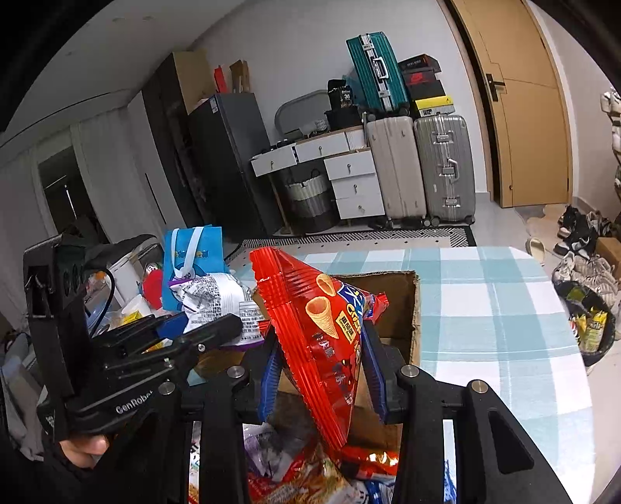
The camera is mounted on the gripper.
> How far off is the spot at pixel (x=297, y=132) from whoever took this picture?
~2.08 meters
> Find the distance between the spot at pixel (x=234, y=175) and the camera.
~2.14 meters
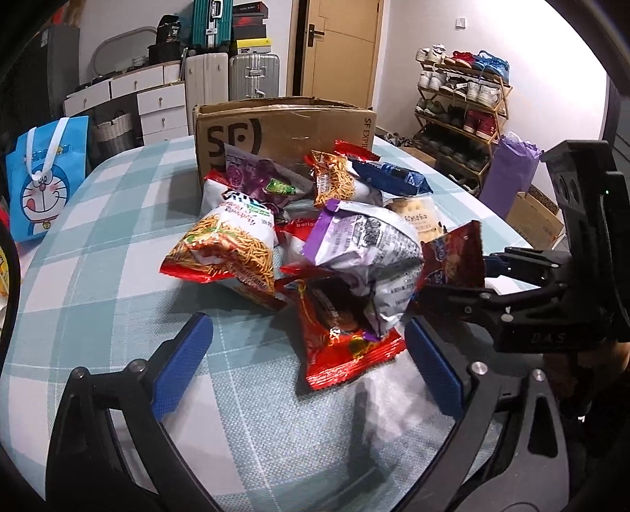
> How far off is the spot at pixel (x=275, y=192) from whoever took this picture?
~0.26 meters
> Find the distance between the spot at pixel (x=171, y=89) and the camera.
~1.40 meters
